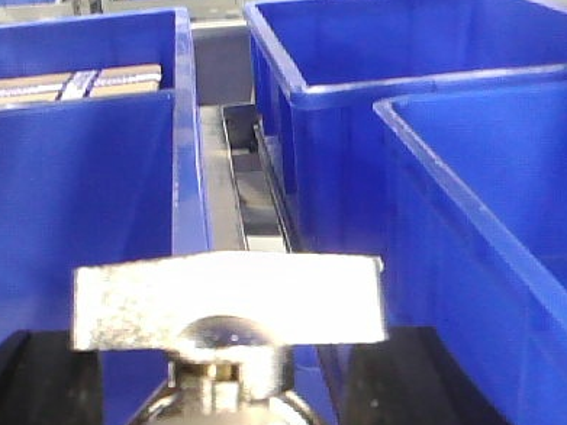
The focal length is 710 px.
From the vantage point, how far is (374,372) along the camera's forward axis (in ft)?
0.338

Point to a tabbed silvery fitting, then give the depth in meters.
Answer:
(228, 302), 0.105 meters

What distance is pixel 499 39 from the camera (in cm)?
93.6

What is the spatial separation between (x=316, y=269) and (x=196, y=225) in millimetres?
260

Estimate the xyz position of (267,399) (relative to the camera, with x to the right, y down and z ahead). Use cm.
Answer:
(-0.2, 2.6, 10.4)

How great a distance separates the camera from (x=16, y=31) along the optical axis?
0.904 m

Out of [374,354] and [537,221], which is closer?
[374,354]

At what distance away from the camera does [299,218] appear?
668mm

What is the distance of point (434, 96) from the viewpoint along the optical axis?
1.847ft

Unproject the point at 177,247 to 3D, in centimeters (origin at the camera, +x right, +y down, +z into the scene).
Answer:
(-5.2, 1.7, 34.9)

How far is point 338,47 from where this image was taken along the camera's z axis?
1.013 m

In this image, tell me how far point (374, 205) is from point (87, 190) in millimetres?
242

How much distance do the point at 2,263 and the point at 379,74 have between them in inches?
25.41

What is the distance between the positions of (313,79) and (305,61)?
2.9 centimetres

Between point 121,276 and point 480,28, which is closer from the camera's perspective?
point 121,276

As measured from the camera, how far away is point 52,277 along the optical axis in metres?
0.582

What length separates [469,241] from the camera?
397mm

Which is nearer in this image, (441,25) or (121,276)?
(121,276)
